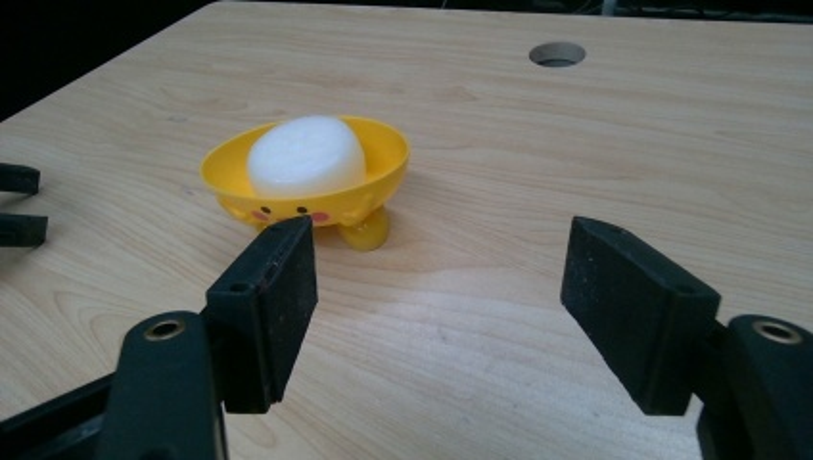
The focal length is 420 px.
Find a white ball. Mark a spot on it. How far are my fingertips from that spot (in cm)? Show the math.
Where the fingertips would meet: at (438, 254), depth ~ 11.2 cm
White ball: at (305, 156), depth ~ 22.5 cm
Forward = object depth - fingertip depth = 22.5 - 11.2 = 11.3 cm
Right of the fingertips ~ -6.3 cm
Down from the fingertips ~ -4.6 cm
Straight-line distance = sqrt(forward**2 + right**2 + down**2) = sqrt(11.3**2 + (-6.3)**2 + (-4.6)**2) = 13.7 cm
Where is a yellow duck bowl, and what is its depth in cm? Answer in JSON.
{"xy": [348, 207], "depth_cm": 22.2}
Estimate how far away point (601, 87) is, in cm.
33.8
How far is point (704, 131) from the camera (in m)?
0.285
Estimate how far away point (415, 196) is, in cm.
28.4
